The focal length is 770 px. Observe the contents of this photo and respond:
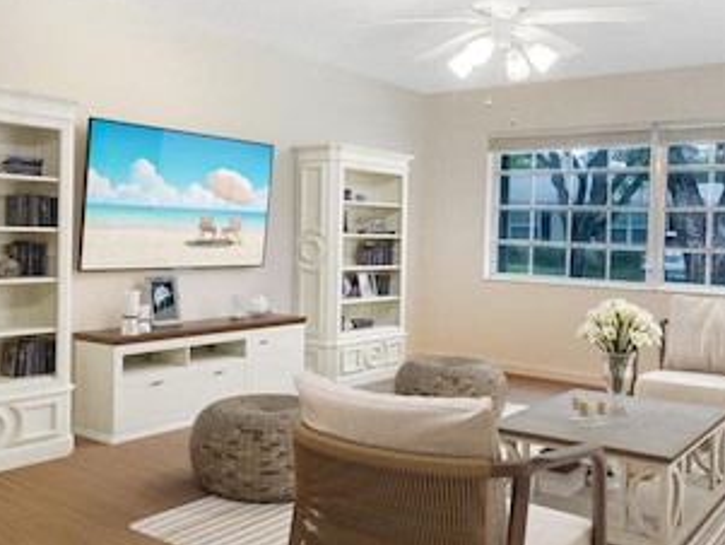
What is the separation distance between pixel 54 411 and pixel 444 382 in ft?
7.48

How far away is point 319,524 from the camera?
7.08 feet

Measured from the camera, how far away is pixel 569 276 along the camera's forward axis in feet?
24.1

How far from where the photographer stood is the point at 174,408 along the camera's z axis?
487cm

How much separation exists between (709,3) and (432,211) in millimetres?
3493

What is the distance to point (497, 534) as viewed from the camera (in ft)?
6.49

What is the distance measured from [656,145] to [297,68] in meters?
3.13

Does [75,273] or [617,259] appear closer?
[75,273]

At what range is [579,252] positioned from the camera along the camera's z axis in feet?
24.0

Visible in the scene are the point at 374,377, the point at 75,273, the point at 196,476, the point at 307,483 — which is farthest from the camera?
the point at 374,377

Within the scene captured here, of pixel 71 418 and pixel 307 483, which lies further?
pixel 71 418

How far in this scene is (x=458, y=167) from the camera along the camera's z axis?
25.5ft

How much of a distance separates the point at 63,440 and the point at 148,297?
1.17 m

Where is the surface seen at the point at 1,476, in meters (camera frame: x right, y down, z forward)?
(-1.85, 1.04, 3.81)

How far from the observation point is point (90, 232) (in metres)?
4.62

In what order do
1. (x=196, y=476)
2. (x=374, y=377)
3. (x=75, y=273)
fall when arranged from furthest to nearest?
(x=374, y=377)
(x=75, y=273)
(x=196, y=476)

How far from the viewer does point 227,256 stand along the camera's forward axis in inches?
222

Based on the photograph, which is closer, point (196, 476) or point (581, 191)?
point (196, 476)

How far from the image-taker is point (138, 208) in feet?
16.1

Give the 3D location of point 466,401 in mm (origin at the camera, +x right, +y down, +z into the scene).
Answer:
(246, 313, 1956)

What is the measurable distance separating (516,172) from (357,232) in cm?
183

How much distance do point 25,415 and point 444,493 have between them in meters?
2.91

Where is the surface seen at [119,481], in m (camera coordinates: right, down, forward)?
(-1.24, 1.05, 3.85)
